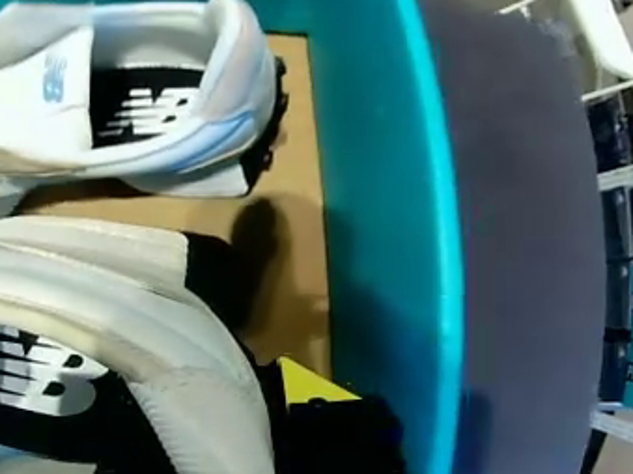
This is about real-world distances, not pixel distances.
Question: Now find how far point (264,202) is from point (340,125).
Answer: about 7.1 cm

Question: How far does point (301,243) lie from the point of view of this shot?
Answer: about 25.6 cm

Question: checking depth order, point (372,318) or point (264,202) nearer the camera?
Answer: point (372,318)

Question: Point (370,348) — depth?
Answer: about 19.4 cm

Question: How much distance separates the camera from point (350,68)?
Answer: about 19.2 cm

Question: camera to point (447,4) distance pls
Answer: about 30.6 cm

